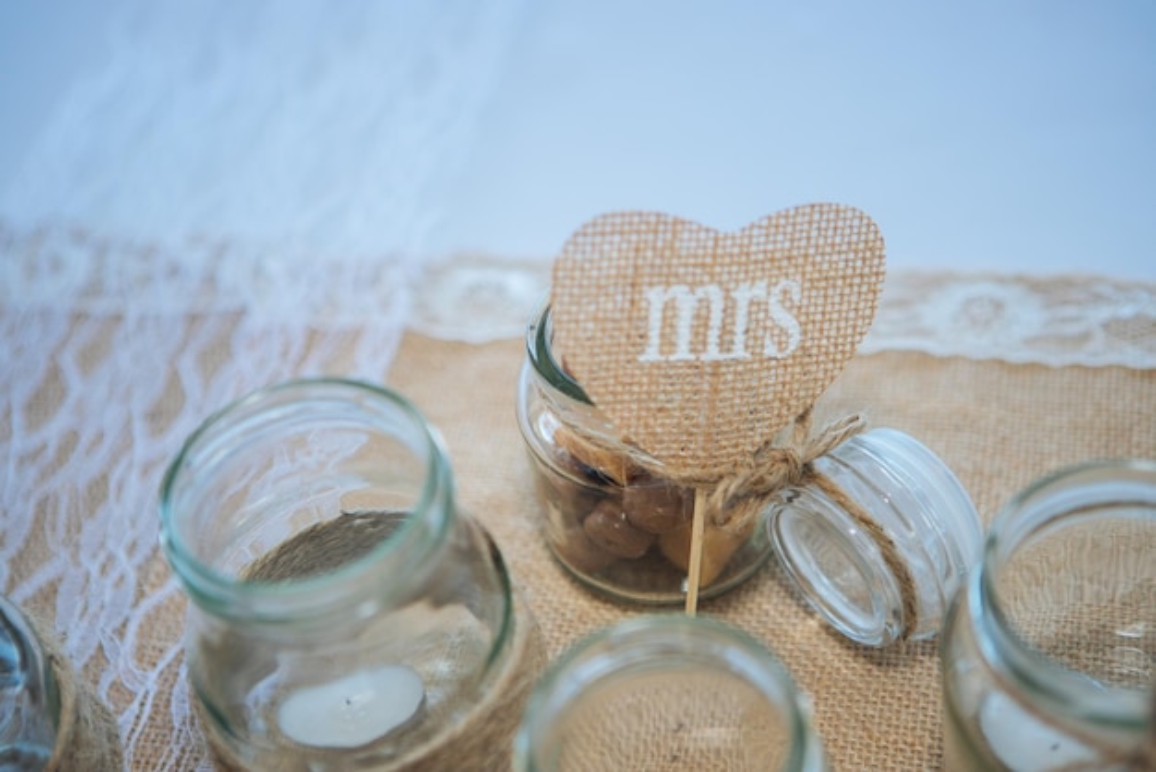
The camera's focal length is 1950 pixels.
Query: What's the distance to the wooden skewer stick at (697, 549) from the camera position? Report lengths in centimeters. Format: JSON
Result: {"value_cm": 52.5}
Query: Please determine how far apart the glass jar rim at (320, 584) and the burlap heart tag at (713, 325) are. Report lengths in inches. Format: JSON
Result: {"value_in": 5.3}
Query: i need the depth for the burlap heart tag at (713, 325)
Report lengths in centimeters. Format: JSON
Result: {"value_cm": 51.5}
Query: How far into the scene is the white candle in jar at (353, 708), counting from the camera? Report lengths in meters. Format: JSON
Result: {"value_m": 0.482}
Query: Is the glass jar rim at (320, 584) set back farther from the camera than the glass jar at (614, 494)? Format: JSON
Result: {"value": false}
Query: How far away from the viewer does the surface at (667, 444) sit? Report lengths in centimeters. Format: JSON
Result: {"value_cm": 51.4}
